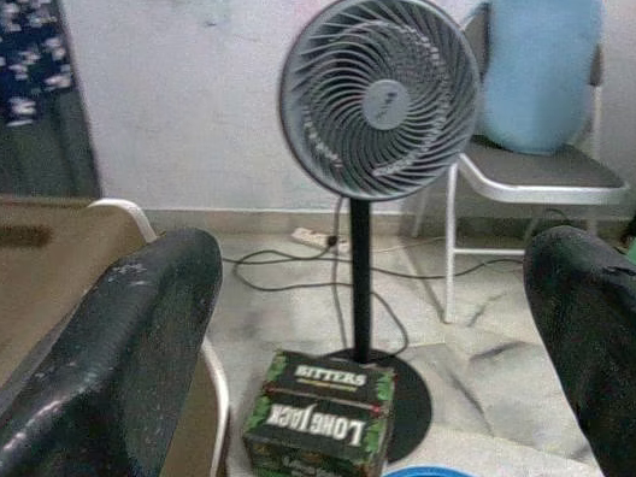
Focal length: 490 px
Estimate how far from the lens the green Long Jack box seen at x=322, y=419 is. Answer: 83.2 centimeters.
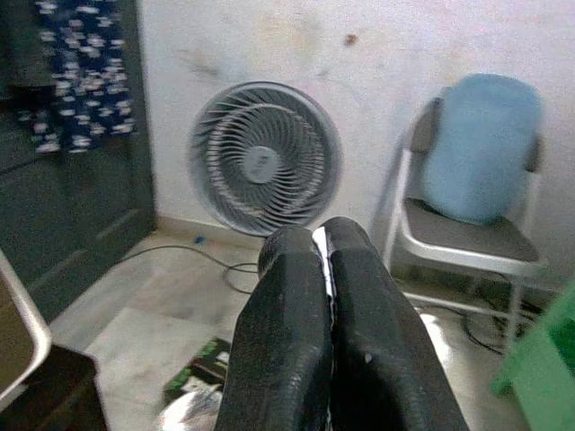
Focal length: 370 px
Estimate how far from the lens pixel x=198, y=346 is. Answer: 103.5 centimeters.
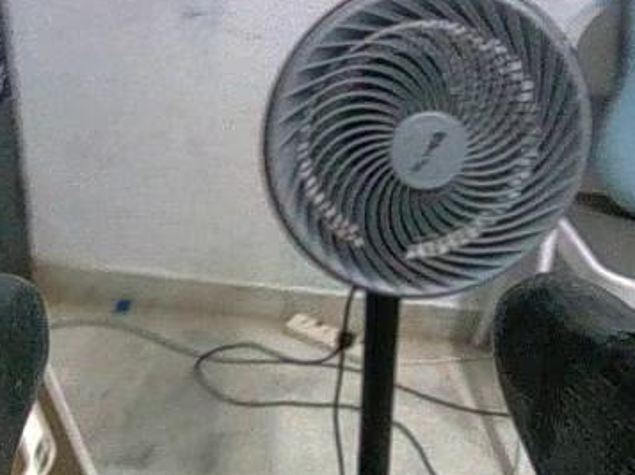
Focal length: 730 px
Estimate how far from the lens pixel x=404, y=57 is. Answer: 58.5 centimeters.
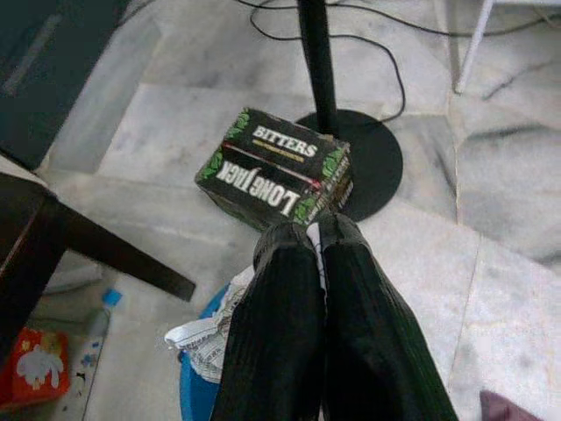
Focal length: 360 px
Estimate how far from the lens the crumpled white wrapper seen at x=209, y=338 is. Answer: 9.0 centimeters.
